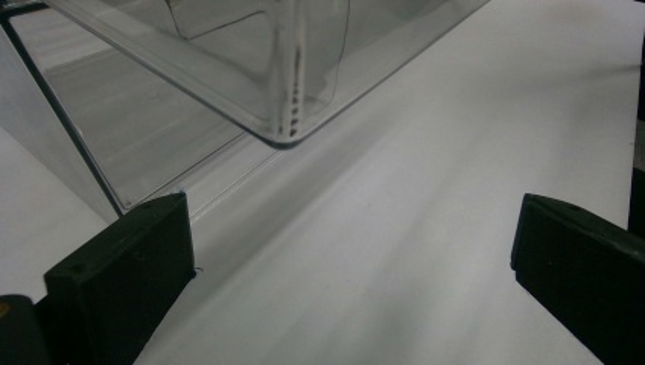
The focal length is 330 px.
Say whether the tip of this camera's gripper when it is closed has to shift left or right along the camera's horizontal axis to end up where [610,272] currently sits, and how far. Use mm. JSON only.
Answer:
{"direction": "right", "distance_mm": 42}

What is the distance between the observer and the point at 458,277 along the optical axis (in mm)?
166

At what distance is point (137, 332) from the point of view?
0.223 feet

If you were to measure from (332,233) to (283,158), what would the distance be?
0.063 metres

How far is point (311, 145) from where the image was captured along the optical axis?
0.225 metres

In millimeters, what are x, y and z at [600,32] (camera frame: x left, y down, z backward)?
(-336, -182, -398)

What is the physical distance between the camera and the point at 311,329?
144mm

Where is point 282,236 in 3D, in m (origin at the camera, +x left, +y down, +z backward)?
(0.021, 0.028, -0.175)

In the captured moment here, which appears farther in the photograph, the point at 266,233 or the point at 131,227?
the point at 266,233

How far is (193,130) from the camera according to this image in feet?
0.735

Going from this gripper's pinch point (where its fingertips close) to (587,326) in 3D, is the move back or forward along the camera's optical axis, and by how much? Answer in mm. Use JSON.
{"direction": "back", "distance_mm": 50}

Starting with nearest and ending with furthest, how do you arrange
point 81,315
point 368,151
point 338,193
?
point 81,315 < point 338,193 < point 368,151

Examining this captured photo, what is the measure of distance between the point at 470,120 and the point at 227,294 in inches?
8.50

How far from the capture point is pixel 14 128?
201 mm

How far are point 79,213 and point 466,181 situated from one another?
22.6cm

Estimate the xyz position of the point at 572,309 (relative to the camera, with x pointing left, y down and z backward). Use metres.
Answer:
(-0.051, 0.026, -0.067)

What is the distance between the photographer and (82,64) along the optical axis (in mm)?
265

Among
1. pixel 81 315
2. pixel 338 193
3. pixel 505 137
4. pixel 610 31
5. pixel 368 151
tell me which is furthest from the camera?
pixel 610 31

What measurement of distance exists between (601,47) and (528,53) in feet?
0.324

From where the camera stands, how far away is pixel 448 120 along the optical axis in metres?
0.255

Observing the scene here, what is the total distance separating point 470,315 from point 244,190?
135 millimetres

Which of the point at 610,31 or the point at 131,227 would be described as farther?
the point at 610,31

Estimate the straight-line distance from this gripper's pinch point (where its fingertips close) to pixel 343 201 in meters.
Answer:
0.080

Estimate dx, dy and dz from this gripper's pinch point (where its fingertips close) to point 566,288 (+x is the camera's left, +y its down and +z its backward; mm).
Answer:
(-41, 14, 46)

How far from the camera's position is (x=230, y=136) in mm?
223

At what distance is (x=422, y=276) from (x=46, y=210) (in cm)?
20.0

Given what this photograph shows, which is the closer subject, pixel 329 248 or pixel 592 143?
pixel 329 248
